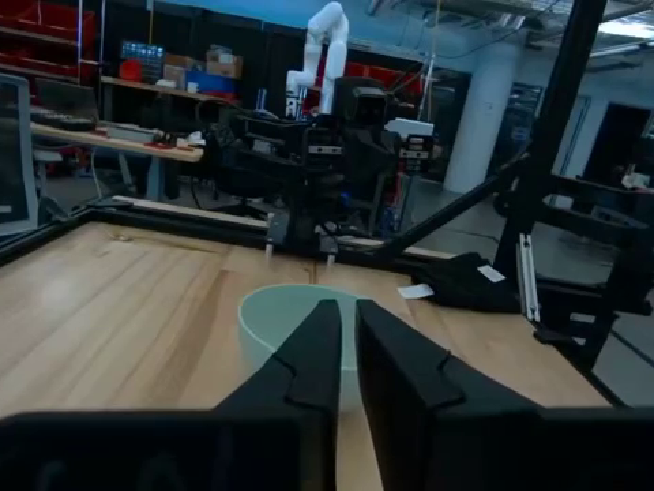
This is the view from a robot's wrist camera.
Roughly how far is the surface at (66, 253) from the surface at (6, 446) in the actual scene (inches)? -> 26.1
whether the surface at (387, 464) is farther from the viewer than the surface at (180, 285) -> no
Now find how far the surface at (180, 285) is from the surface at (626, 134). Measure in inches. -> 228.1
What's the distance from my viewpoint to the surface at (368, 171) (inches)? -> 22.3
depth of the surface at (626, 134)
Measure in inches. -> 196.6
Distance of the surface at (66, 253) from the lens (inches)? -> 23.7
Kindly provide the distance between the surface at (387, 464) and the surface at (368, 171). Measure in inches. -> 19.9
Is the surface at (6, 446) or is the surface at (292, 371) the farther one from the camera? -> surface at (292, 371)
